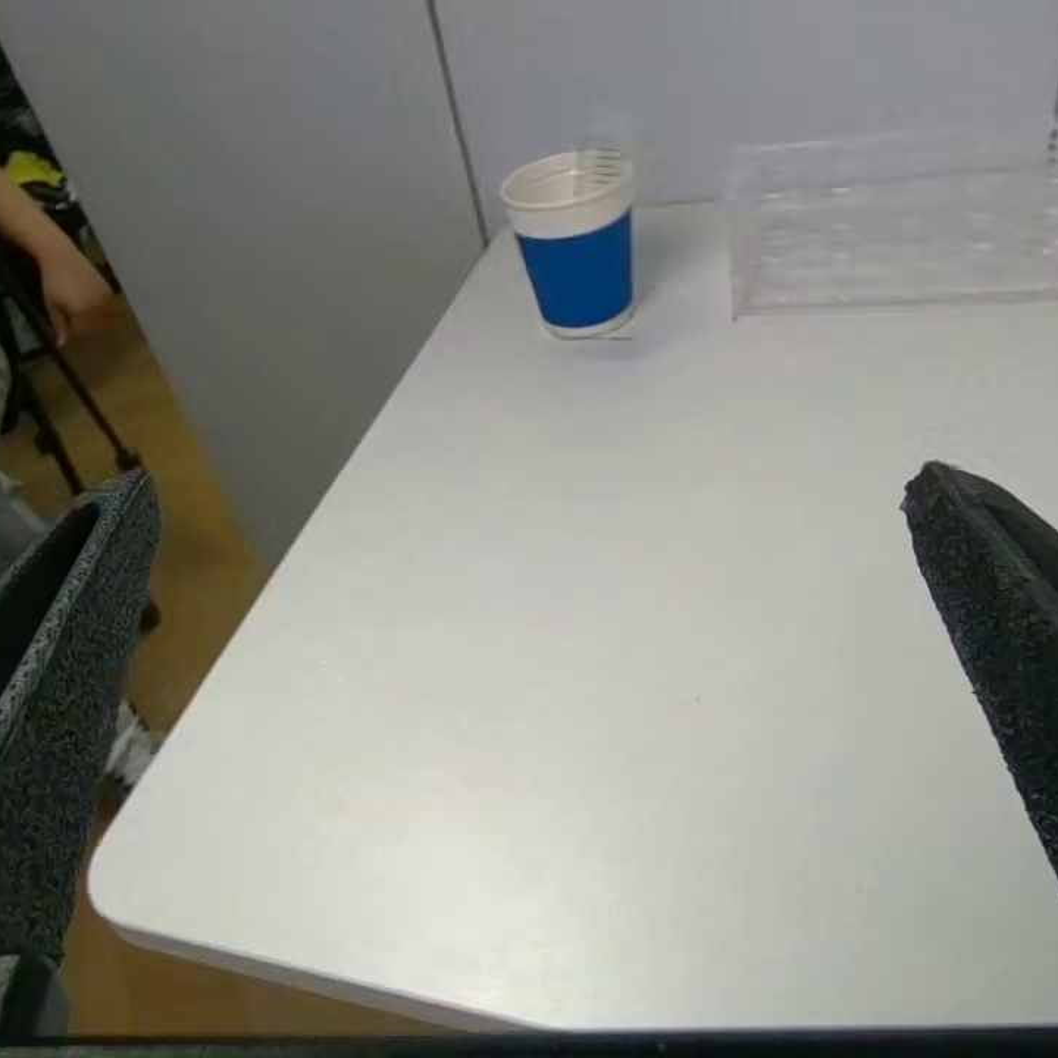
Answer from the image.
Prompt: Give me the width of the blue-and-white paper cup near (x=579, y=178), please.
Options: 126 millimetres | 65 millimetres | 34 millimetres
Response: 65 millimetres

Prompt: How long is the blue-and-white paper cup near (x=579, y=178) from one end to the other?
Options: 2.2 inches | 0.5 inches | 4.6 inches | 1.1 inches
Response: 4.6 inches

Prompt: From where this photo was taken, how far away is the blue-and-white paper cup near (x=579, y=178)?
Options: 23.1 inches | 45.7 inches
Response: 23.1 inches

